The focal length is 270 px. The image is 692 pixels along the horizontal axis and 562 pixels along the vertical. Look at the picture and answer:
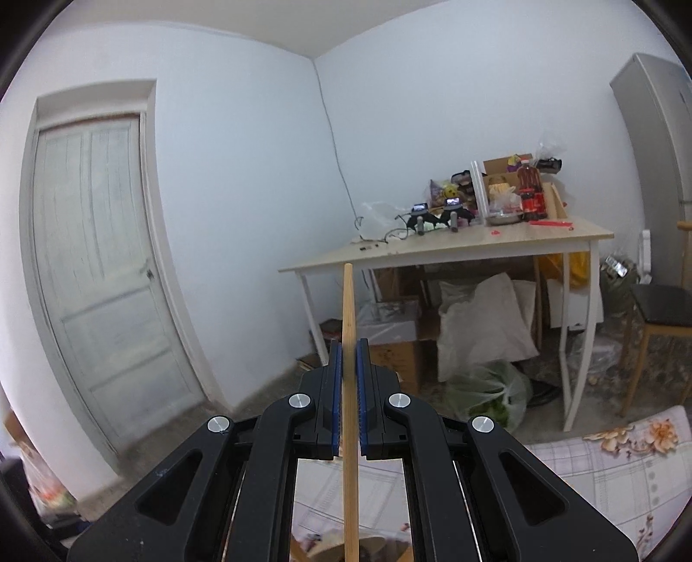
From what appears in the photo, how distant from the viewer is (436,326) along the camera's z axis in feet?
3.818

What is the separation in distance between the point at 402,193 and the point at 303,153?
2.799 ft

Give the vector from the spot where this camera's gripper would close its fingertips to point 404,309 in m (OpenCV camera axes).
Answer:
(0.235, 0.079, 1.088)

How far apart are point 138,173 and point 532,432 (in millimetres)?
2309

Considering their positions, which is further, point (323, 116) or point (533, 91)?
point (323, 116)

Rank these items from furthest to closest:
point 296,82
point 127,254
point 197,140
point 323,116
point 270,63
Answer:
1. point 323,116
2. point 296,82
3. point 270,63
4. point 197,140
5. point 127,254

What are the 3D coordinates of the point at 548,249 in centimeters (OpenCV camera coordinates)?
(51.0, -9.1, 55.6)

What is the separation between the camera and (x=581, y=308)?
1.084 m

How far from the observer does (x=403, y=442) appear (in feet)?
0.214

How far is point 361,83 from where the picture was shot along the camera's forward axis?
187.9 cm

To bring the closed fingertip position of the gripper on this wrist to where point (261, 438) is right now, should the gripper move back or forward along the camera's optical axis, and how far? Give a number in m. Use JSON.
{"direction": "back", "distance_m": 0.068}

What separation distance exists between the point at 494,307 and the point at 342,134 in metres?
1.939

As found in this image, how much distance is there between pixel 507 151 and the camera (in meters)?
1.469

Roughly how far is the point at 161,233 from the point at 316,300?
117.8 cm

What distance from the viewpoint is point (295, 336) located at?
5.776ft

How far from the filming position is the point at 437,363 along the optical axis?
1.187 metres

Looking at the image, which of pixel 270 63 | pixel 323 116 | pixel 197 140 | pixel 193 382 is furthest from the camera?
pixel 323 116

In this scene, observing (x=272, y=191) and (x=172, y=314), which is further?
(x=272, y=191)

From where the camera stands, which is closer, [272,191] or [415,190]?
[272,191]

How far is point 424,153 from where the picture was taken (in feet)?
5.976

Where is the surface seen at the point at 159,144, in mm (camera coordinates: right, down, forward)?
(-1045, -754, 1001)

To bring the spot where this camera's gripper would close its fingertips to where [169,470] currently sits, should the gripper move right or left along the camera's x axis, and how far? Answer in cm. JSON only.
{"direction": "left", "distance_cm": 4.7}

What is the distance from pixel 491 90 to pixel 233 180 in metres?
1.899

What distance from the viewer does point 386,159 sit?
2009mm

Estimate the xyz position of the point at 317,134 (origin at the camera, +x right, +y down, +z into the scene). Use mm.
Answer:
(-316, -1303, 2046)

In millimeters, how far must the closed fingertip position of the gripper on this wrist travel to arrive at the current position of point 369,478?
311

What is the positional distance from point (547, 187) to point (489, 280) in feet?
1.782
